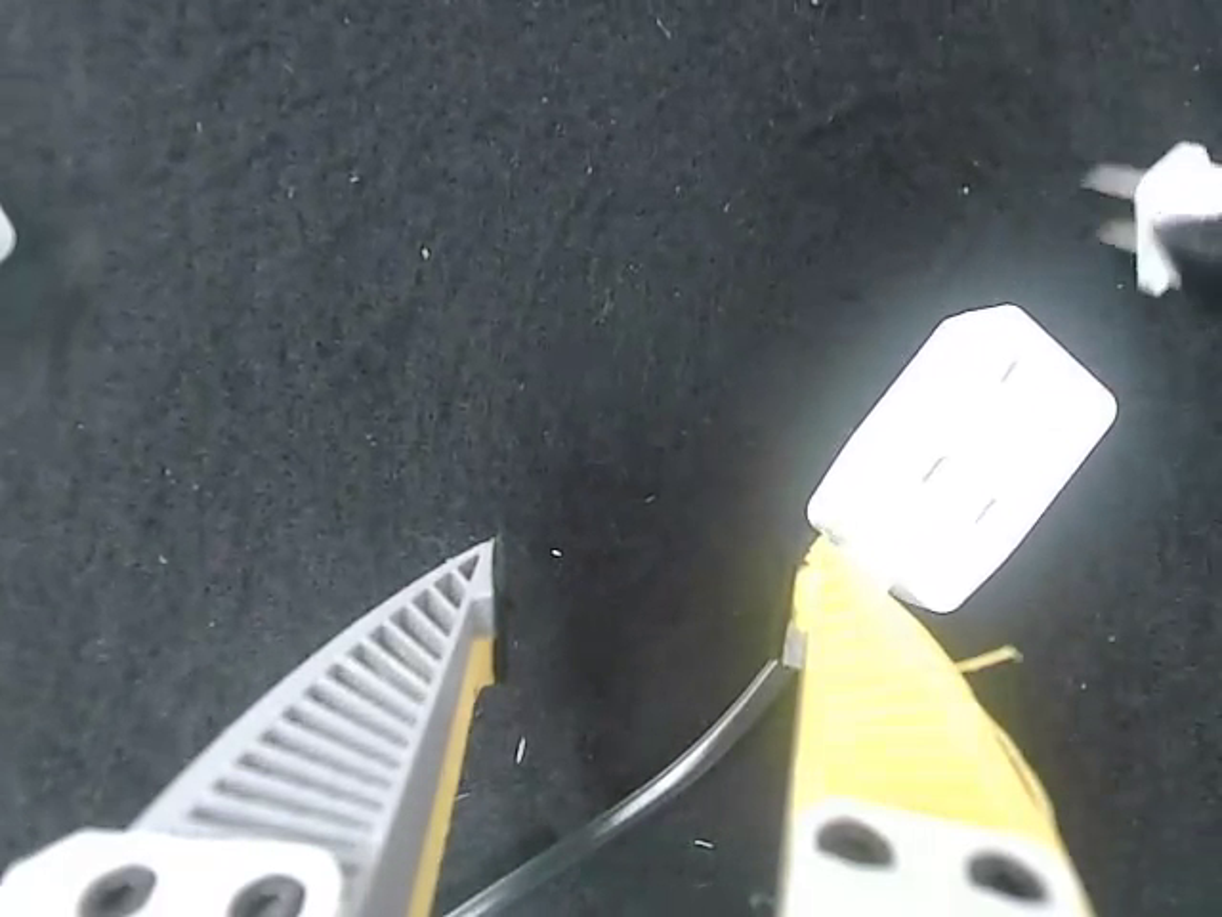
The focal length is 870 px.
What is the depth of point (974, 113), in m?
0.173
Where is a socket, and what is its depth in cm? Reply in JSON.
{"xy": [965, 461], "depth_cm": 14.8}
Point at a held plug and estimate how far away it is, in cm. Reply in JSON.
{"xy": [1175, 214], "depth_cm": 15.5}
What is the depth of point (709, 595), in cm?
16.0
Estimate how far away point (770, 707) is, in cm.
16.0
